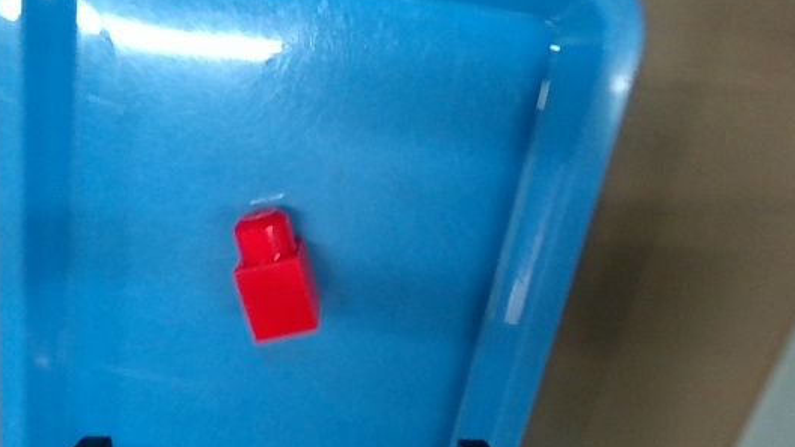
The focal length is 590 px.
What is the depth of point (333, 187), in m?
0.281
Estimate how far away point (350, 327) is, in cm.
30.4
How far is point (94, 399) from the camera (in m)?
0.320
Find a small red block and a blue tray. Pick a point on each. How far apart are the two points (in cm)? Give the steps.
Small red block: pixel (276, 282), depth ≈ 26.1 cm
Blue tray: pixel (15, 262), depth ≈ 26.6 cm
Offset across the image ≈ 12.0 cm
Depth offset = 26.6 - 26.1 = 0.5 cm
Distance = sqrt(offset across the image^2 + depth offset^2) = sqrt(12.0^2 + 0.5^2) = 12.0 cm
